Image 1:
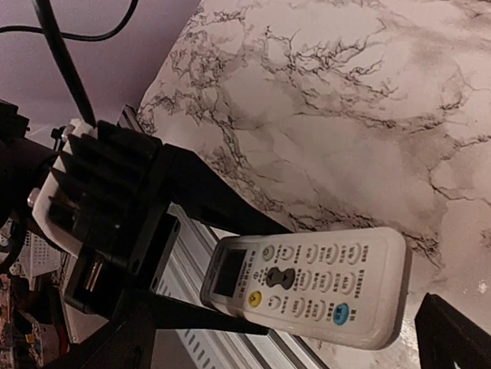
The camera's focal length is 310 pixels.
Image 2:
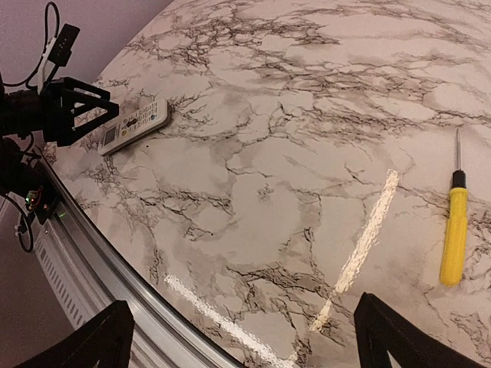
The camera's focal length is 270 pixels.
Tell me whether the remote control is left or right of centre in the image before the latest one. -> right
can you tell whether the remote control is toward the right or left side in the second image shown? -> left
